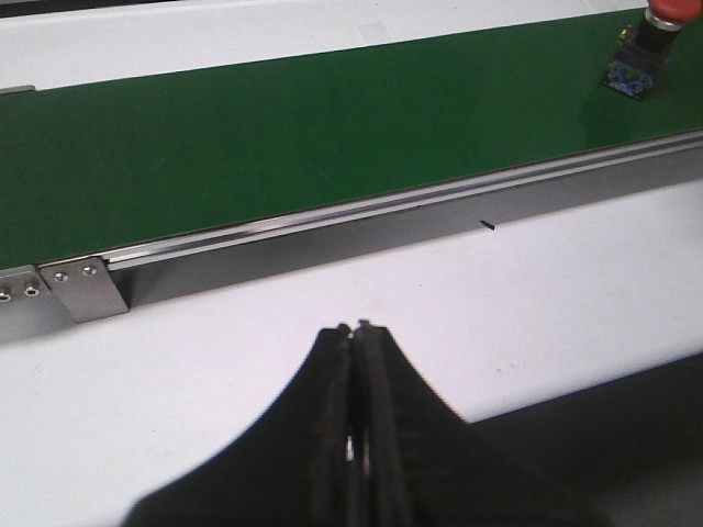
Need depth of the spot at (595,349) from the camera. Roughly is fine. Say it as you would aloud.
thirty-eight centimetres
I'd like the distance from the camera to the spot at (557,400). Roughly is fine. Say it as you would aloud.
thirty-six centimetres
So how far is the spot at (595,349) from the spot at (444,20)? Roughly is fine. Say it as you would aloud.
thirty-nine centimetres
